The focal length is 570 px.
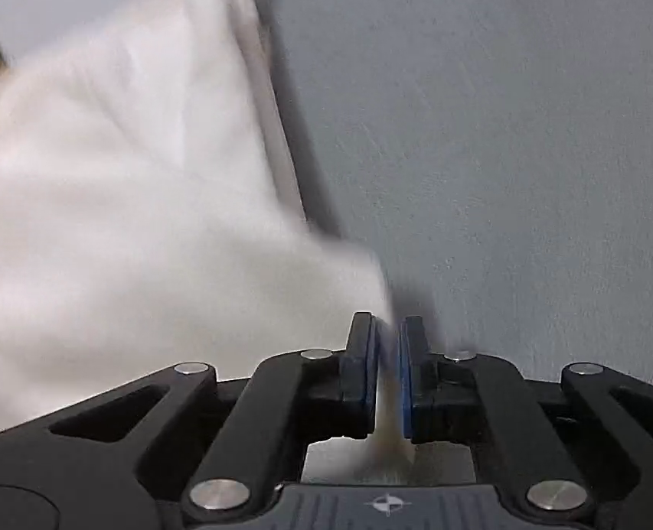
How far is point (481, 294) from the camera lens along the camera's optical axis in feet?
0.678

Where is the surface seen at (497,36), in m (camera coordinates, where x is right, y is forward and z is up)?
(0.077, 0.237, 0.104)

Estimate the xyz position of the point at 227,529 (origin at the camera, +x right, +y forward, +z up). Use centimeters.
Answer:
(-1.1, 5.7, -2.9)

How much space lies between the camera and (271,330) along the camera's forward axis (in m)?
0.181

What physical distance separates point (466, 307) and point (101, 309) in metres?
0.134

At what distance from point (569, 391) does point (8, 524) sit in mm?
82

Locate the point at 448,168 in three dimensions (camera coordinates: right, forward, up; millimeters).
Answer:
(50, 226, 39)

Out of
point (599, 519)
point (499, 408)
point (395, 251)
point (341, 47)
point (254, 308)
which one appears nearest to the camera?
point (599, 519)

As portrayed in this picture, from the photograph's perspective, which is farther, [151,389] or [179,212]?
[179,212]

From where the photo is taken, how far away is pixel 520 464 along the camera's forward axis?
0.211 feet

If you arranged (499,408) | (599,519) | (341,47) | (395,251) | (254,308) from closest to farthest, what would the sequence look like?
(599,519) < (499,408) < (254,308) < (395,251) < (341,47)

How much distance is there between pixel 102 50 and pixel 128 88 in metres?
0.038

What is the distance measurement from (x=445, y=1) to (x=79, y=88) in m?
0.187

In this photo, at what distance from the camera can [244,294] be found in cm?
18.6

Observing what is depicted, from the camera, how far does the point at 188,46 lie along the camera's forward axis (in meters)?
0.247

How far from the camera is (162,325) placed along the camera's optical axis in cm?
19.1

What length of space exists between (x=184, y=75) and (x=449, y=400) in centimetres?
20.3

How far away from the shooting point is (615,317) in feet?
0.611

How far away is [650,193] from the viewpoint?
19.3 centimetres

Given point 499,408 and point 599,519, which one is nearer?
point 599,519

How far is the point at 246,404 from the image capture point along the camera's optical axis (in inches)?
3.30

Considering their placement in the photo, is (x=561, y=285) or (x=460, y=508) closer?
(x=460, y=508)

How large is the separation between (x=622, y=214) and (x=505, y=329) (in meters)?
0.063
